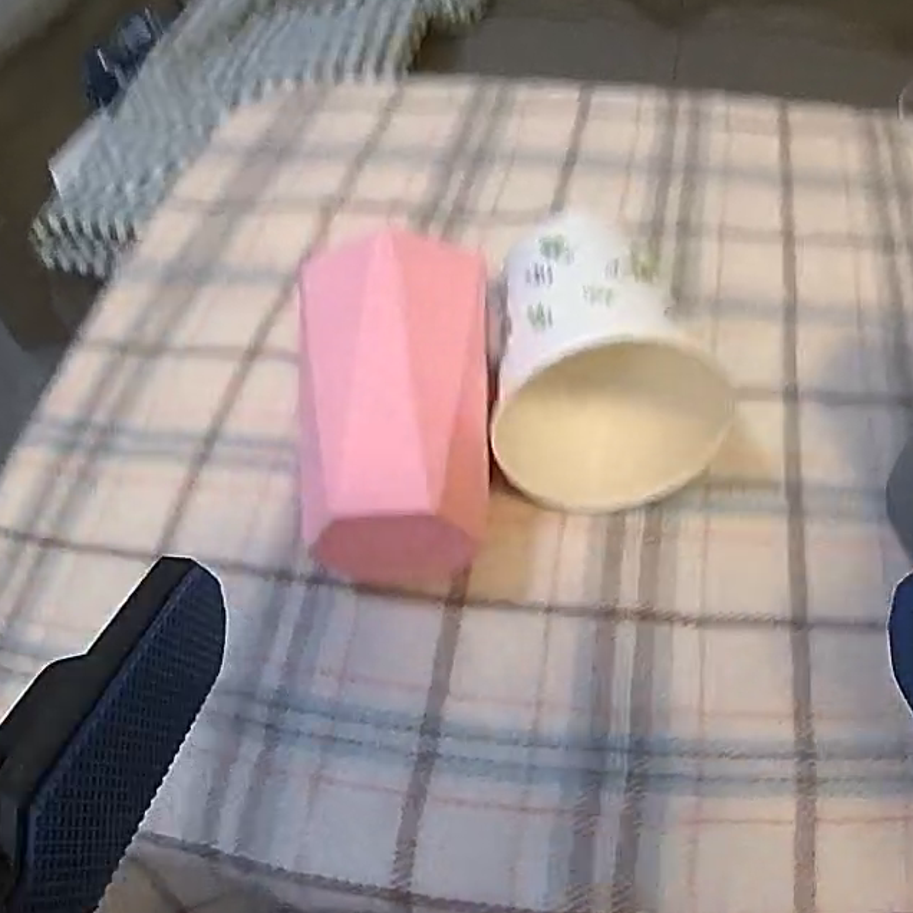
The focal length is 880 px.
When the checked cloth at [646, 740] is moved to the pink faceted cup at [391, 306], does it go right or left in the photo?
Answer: Left
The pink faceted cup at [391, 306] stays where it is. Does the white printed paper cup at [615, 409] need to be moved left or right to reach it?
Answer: Left
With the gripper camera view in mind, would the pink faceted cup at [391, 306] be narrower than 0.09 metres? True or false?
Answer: True
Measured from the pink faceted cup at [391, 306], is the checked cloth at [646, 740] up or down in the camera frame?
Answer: Down
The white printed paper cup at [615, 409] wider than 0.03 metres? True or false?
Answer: True
